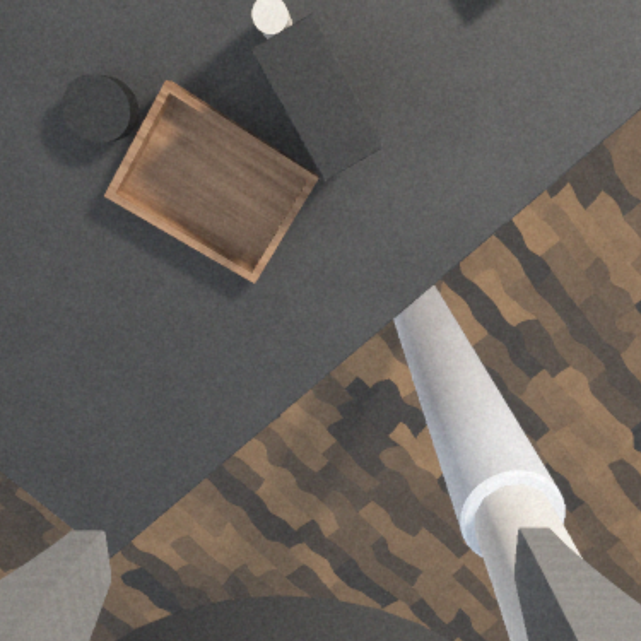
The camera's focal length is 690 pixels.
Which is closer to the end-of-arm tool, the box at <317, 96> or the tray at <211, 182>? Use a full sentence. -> Checking the box at <317, 96> against the tray at <211, 182>, the one nearer my gripper is the box.
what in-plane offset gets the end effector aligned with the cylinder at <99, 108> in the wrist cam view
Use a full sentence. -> The lateral and vertical move bringing the gripper in line with the cylinder at <99, 108> is 16.1 centimeters to the left and 7.6 centimeters up.
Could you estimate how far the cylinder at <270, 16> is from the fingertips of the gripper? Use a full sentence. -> The cylinder at <270, 16> sits 35.1 centimeters from the gripper's fingertips.
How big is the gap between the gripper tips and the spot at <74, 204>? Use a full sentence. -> Distance from the claw tips to the spot at <74, 204> is estimated at 42.6 centimeters.
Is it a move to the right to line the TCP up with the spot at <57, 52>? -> no
